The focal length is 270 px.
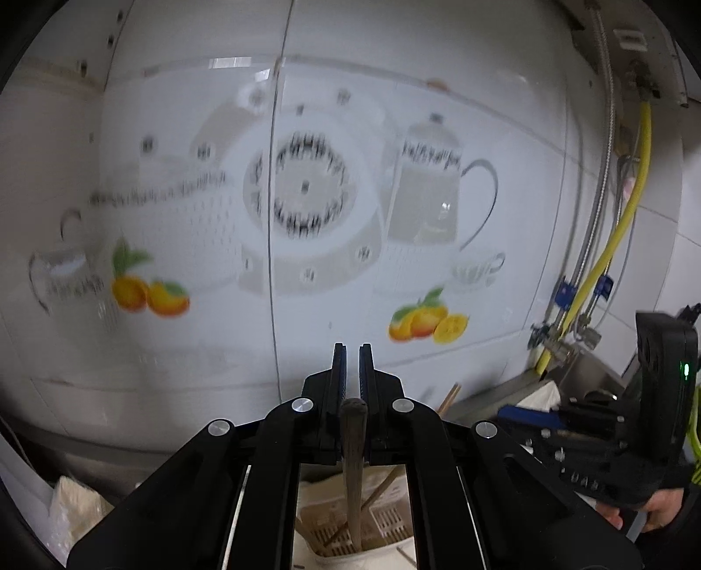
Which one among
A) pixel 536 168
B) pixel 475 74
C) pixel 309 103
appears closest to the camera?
pixel 309 103

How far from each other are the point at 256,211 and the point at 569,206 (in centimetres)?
37.5

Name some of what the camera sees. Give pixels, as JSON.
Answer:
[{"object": "braided steel hose", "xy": [602, 183]}, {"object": "yellow flexible pipe", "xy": [622, 228]}]

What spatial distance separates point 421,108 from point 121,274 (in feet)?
0.81

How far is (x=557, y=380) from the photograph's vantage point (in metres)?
0.47

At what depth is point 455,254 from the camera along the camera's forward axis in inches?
8.97

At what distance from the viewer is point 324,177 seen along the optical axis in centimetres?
16.4

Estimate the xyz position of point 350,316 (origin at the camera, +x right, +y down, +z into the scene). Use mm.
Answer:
(-2, 27, 217)

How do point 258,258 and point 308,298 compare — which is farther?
point 308,298

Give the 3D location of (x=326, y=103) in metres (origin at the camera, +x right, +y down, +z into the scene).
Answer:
(-0.017, -0.114, 0.143)

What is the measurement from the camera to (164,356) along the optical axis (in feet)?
0.57

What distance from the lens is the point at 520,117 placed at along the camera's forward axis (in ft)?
0.62

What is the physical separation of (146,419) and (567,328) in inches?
25.08

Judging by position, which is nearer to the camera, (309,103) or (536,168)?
(309,103)

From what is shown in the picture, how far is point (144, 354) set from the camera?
0.546ft

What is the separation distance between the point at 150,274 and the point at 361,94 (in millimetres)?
187

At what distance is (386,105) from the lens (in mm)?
155

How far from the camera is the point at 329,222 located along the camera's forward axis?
17.8cm
